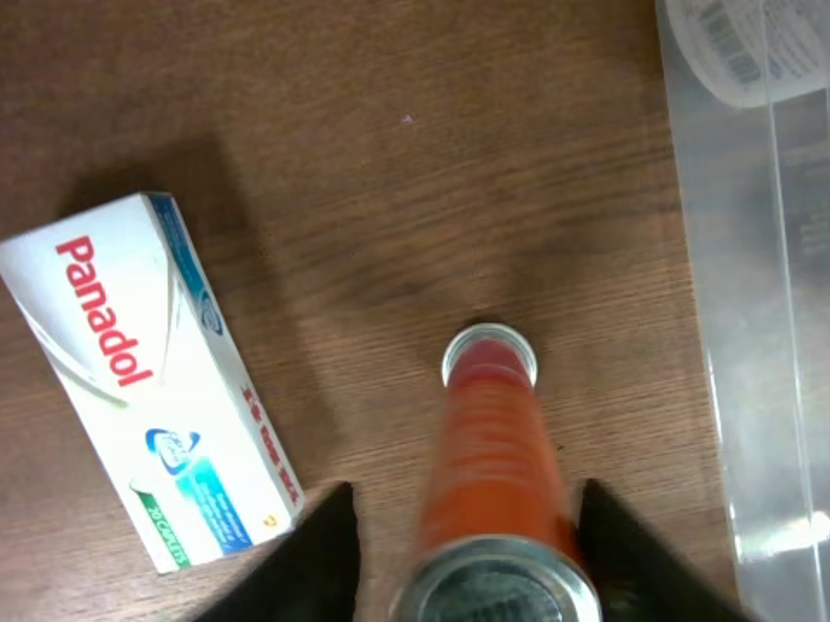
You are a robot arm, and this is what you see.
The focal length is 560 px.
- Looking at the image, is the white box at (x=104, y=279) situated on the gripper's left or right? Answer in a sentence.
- For alignment with the white box at (x=104, y=279), the direction of travel is left.
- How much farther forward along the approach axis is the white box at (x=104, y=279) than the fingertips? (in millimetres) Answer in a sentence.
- The forward offset of the white box at (x=104, y=279) from the gripper's fingertips along the approach axis is 88 mm.
